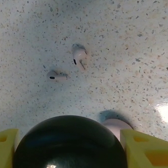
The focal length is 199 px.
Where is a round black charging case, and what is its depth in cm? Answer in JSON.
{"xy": [70, 155], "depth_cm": 7.0}
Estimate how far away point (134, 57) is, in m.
0.21
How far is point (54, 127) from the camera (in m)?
0.08
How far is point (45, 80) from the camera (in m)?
0.30
